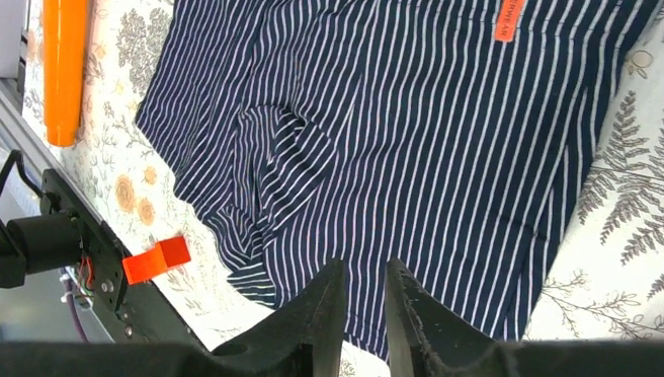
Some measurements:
Where along the depth axis is the spot at (x=323, y=290), counting from the camera? (in centimeters) Answer: 10.8 centimetres
How far is the spot at (x=383, y=81) from where the picture was taken? (in centimeters) Answer: 25.3 centimetres
The spot at (x=280, y=82) — depth? (in centimeters) Answer: 30.6 centimetres
